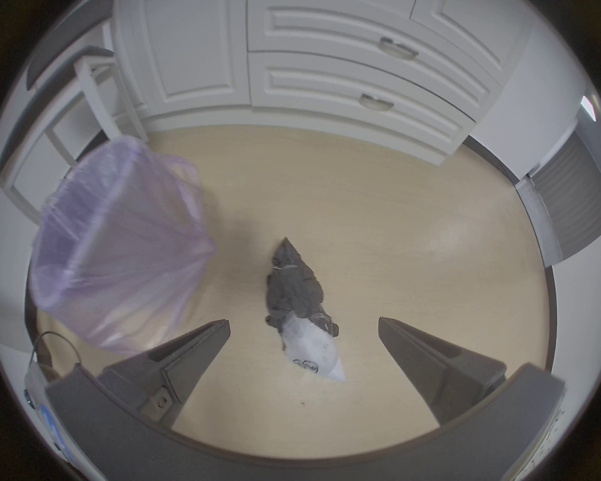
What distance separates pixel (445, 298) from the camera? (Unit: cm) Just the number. 31.7
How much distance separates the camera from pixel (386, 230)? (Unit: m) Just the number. 0.376
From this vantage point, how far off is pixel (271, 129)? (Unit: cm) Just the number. 51.2
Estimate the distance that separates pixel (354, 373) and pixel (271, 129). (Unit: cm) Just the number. 73.2
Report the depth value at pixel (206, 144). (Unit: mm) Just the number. 458
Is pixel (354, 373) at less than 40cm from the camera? yes
